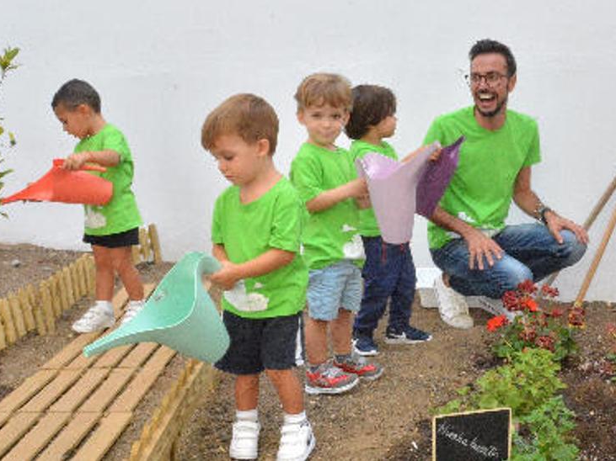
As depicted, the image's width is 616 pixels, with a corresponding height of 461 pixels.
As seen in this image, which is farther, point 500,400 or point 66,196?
point 66,196

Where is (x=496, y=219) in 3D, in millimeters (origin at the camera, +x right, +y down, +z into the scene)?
(1022, -62, 4786)

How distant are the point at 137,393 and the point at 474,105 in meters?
2.29

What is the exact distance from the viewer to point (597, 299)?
17.5ft

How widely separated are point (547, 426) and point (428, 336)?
1843 millimetres

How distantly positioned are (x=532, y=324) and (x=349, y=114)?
50.2 inches

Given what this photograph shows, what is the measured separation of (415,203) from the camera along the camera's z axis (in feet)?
13.3

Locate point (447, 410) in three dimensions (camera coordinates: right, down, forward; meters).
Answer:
(0.49, 0.64, 3.14)

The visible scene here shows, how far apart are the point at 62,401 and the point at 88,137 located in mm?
1534

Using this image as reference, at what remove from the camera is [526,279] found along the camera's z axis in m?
4.40

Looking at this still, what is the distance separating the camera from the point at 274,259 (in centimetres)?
303

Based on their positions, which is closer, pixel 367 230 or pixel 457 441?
pixel 457 441

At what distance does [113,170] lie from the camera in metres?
4.67

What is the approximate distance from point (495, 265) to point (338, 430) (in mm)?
1401

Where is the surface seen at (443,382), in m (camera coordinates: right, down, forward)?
(0.62, 0.70, 4.07)

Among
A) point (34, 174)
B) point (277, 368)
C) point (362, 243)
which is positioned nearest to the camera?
point (277, 368)

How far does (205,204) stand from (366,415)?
2.59m

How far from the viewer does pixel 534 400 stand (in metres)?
3.25

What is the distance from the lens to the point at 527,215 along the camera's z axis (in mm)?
5227

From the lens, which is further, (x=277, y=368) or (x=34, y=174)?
(x=34, y=174)

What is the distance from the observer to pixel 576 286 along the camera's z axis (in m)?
5.31

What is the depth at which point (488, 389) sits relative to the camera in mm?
3217

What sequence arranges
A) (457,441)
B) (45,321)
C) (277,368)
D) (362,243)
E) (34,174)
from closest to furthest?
(457,441) < (277,368) < (362,243) < (45,321) < (34,174)
